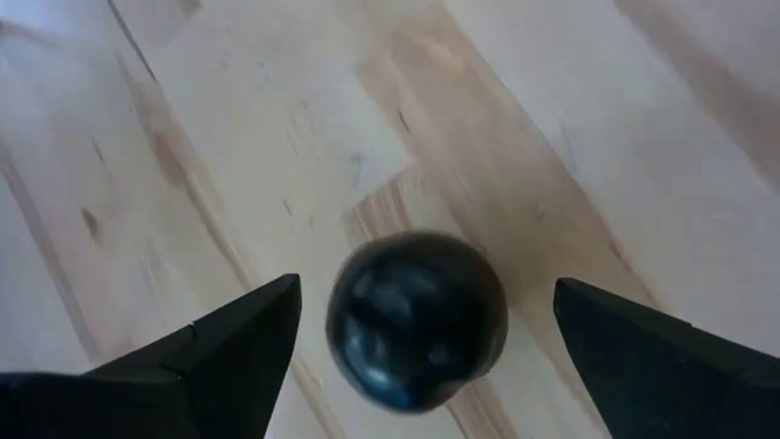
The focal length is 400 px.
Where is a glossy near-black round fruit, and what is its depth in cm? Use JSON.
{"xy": [416, 324], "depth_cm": 11.0}
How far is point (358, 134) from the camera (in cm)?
16.3
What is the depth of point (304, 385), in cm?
17.5
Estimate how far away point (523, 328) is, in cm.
14.4
